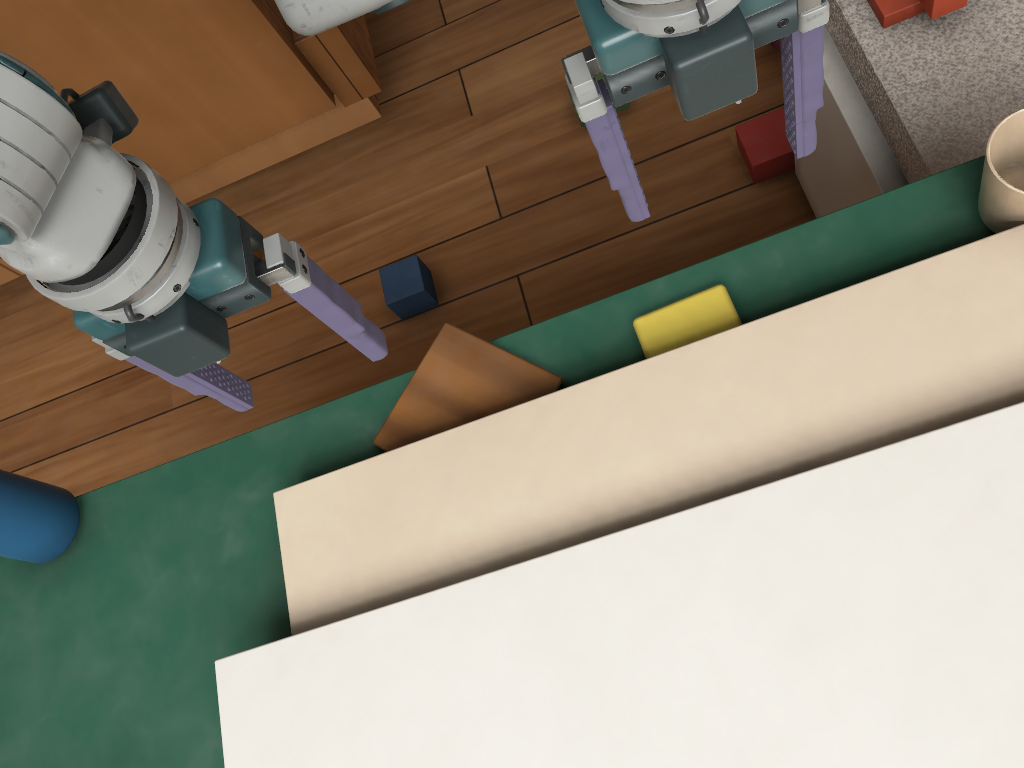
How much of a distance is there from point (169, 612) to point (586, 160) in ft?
3.931

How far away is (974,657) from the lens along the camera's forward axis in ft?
1.613

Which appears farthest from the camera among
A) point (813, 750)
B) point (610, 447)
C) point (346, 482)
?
point (346, 482)

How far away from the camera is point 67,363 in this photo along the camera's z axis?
1915 mm

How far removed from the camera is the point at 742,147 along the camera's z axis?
1.526 m

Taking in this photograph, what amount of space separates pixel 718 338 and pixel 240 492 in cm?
42.1

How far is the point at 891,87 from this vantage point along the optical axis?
1.001 m

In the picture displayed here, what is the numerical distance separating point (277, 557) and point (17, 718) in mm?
271

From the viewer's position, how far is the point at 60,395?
1.890m

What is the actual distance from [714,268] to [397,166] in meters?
1.242

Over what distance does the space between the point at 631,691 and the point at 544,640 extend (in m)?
0.064

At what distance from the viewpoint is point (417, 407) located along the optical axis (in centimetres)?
72.4

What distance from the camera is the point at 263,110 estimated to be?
1.582 m

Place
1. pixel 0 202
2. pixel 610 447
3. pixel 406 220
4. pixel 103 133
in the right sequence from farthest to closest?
pixel 406 220 → pixel 610 447 → pixel 103 133 → pixel 0 202

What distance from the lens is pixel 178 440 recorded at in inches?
68.96

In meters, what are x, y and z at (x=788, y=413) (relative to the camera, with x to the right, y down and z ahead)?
(0.187, 0.020, 0.594)

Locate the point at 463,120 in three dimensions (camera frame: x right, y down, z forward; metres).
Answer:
(-0.099, -0.538, 1.798)

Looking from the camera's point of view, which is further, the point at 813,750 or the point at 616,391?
the point at 616,391

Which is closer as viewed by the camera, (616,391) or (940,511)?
(940,511)

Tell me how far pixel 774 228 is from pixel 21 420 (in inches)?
62.88

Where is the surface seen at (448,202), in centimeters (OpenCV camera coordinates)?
(-12.6, -35.9, 174.1)

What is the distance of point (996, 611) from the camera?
0.496 meters

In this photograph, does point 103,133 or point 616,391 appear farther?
point 616,391
